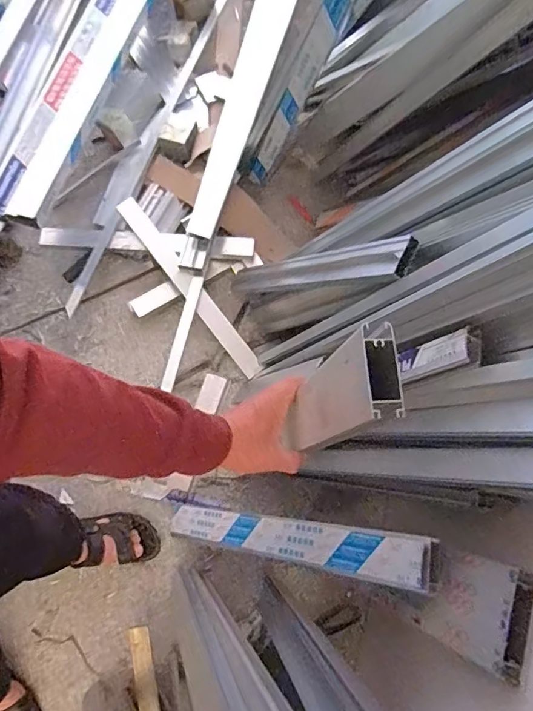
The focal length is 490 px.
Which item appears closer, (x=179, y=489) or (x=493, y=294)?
(x=493, y=294)

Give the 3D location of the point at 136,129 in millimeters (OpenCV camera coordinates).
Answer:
(-364, -633, 1364)

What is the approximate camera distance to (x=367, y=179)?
1.281m

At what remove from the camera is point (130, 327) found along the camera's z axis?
126.8cm

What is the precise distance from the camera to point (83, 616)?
1.091m

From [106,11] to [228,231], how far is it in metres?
0.714

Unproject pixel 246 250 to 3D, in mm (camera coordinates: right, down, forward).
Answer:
(-51, -274, 1268)

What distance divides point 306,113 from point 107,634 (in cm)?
136.4

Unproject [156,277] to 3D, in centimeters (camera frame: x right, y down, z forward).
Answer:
(-29.2, -20.7, 129.3)

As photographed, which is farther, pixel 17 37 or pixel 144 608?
pixel 17 37

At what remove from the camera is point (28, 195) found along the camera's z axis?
47.00 inches

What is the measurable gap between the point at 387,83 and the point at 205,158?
0.510 metres

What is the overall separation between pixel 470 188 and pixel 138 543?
0.981 meters

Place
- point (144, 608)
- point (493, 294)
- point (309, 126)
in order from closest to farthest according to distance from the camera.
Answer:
1. point (493, 294)
2. point (144, 608)
3. point (309, 126)

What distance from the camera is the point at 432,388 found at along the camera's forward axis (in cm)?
61.7

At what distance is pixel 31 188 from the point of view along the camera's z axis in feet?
3.897

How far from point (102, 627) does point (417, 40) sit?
4.731 feet

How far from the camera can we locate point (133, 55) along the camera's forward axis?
144.4 cm

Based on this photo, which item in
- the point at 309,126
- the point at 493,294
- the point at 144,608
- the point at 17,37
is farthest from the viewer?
the point at 17,37

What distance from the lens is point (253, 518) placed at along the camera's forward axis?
37.18 inches

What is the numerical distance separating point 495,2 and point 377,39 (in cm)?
44.2

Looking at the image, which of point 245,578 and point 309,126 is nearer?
point 245,578

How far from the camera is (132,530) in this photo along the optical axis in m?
1.114
